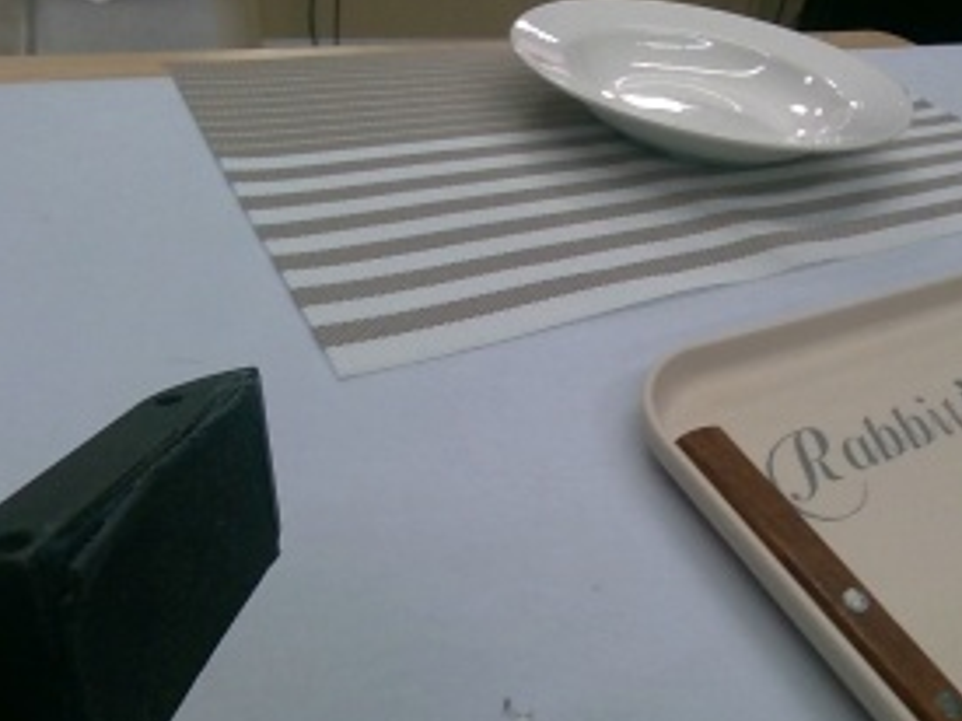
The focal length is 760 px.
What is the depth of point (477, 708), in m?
0.157
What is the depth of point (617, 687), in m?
0.164
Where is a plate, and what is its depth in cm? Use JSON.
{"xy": [722, 89], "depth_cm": 45.3}
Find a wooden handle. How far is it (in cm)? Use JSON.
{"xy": [827, 579], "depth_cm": 17.6}
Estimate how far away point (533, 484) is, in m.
0.205
